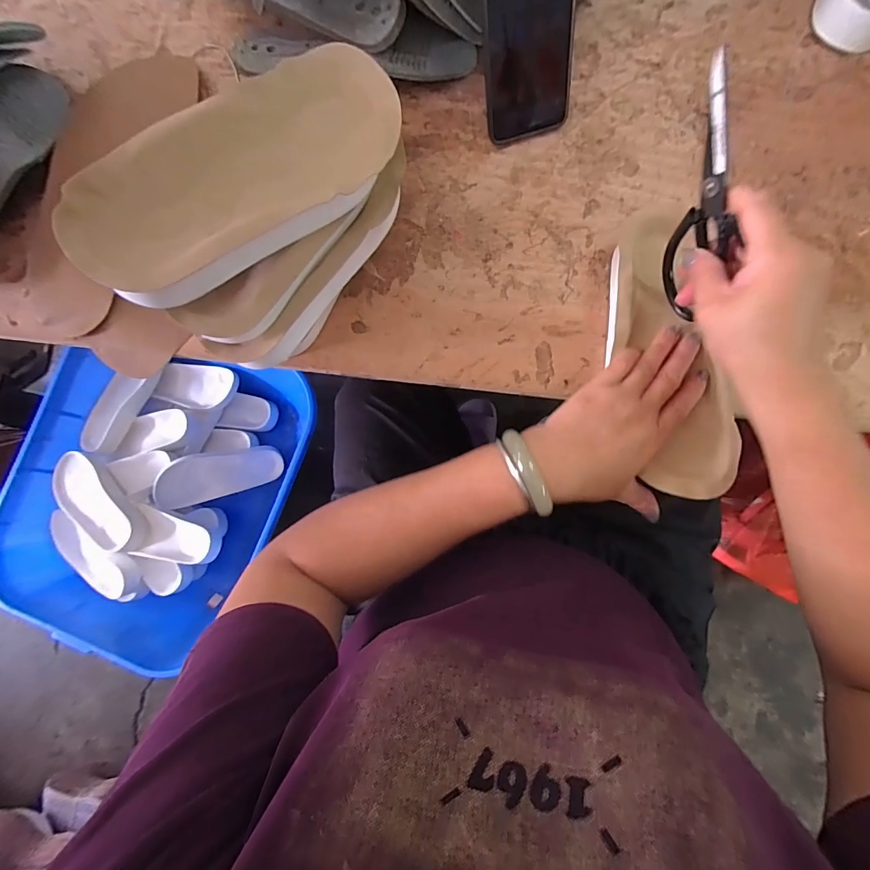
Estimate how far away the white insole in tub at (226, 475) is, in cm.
85.9
